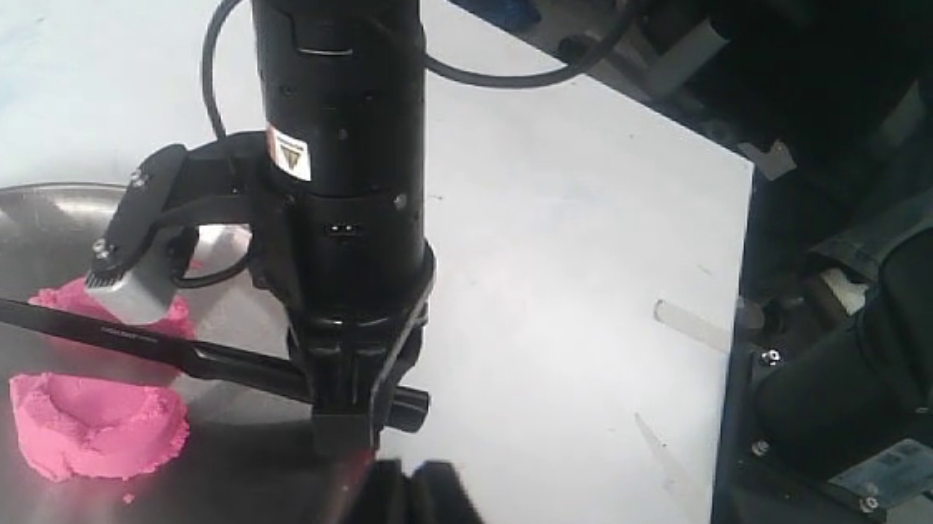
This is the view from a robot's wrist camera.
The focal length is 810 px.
What gripper opening do I need for the bright pink dough located at (82,426) (centimeters)? Use a full sentence. The physical width of the bright pink dough located at (82,426) comes out to 4.0 cm.
Compute the depth of the bright pink dough located at (82,426) in camera coordinates. In centimeters, please. Use a full sentence. The distance from the camera to the bright pink dough located at (82,426) comes out to 33.9 cm.
